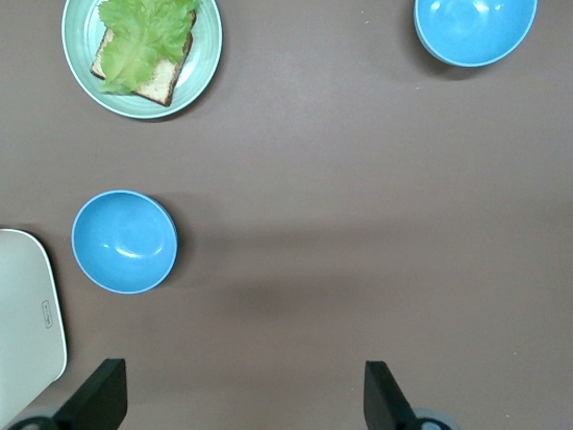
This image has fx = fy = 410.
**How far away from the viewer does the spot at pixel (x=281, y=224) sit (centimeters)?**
54.9

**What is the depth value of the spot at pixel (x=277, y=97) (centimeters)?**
52.1

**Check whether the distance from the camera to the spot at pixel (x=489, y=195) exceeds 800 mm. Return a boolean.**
False

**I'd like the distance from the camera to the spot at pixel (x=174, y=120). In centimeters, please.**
52.7

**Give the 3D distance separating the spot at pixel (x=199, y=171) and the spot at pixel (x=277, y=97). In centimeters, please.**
14.1

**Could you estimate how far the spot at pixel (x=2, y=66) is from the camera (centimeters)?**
51.5

